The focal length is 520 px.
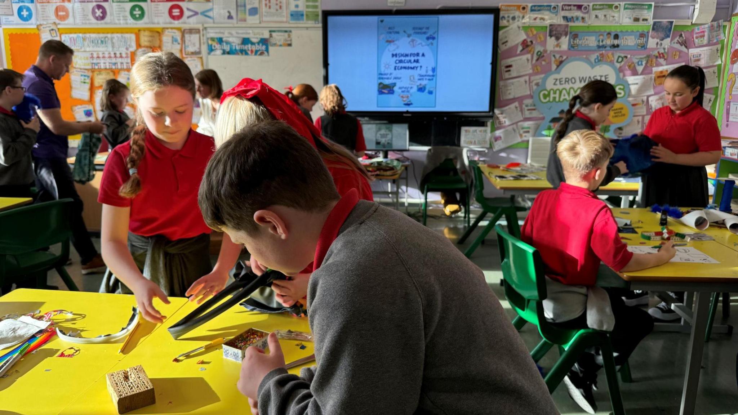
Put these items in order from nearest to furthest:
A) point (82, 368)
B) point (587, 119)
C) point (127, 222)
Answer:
point (82, 368) → point (127, 222) → point (587, 119)

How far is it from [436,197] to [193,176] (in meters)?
4.70

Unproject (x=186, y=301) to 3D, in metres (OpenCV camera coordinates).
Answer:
(-0.53, 0.27, 1.52)

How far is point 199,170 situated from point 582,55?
5.10 metres

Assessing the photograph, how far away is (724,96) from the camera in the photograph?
5484 millimetres

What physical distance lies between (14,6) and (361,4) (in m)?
3.95

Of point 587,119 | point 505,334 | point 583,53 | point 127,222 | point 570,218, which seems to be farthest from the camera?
point 583,53

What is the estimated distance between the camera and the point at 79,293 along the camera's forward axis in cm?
158

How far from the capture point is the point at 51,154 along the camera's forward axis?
3871 mm

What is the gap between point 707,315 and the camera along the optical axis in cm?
207

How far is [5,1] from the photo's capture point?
593cm

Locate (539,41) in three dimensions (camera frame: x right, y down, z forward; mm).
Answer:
(1827, -1780, 5613)

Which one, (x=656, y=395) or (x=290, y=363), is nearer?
(x=290, y=363)

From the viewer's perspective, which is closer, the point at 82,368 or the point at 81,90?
the point at 82,368

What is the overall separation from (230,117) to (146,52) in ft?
17.7

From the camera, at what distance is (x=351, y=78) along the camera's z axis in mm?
5844

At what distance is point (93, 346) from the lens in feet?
4.13

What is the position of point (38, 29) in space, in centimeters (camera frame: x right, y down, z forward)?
(-375, -202, 594)

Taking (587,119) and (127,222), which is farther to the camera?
(587,119)

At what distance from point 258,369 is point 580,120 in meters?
2.70

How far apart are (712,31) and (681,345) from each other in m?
4.15

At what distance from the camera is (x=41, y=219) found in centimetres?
246

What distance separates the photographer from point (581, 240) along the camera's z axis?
79.4 inches
